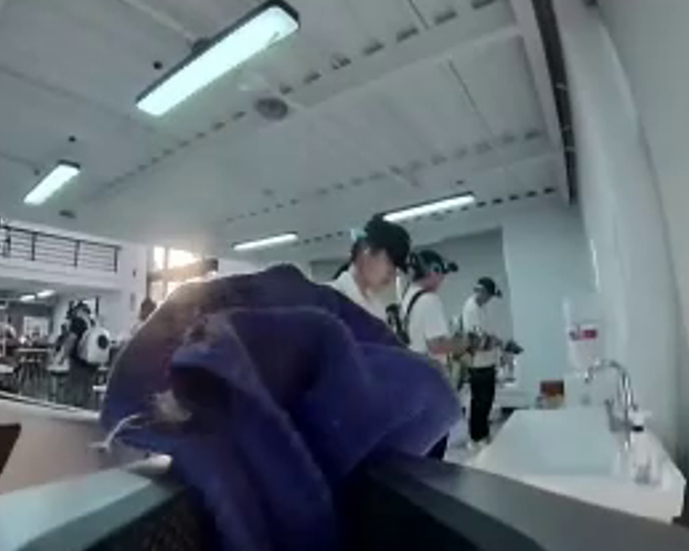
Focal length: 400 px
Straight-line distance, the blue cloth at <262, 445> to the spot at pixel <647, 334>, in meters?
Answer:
1.646m
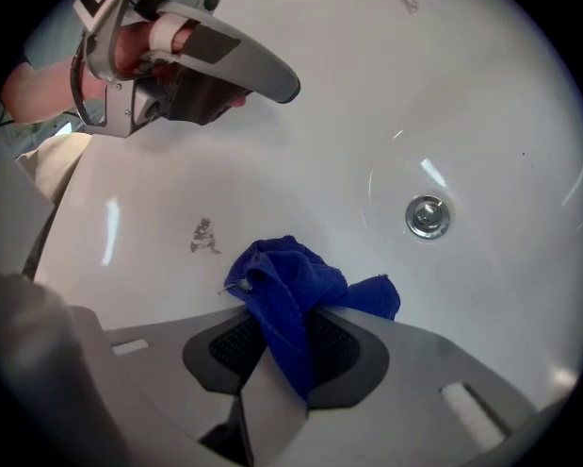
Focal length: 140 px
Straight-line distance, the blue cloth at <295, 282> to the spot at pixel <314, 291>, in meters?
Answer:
0.014m
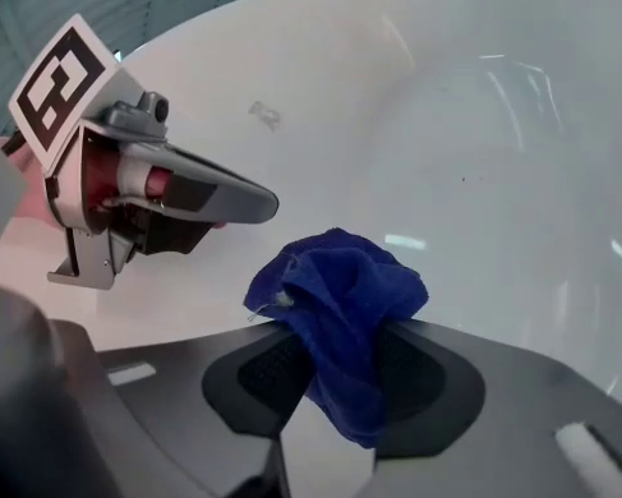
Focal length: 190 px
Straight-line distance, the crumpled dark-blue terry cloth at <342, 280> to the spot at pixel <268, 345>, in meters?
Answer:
0.045m
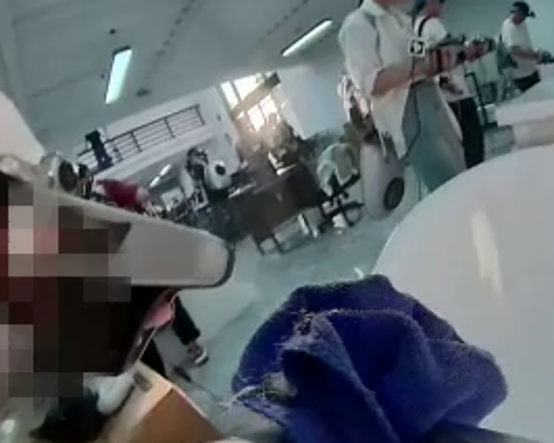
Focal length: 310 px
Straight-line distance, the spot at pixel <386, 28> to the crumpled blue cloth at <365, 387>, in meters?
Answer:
1.326m
